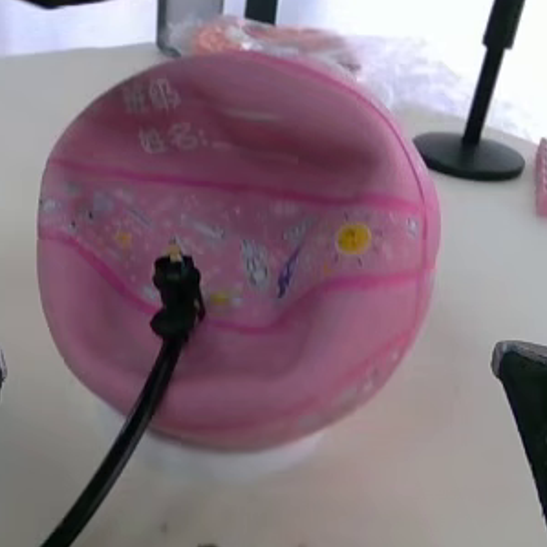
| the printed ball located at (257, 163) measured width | 16 cm. |
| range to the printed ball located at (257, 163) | 30 cm. |
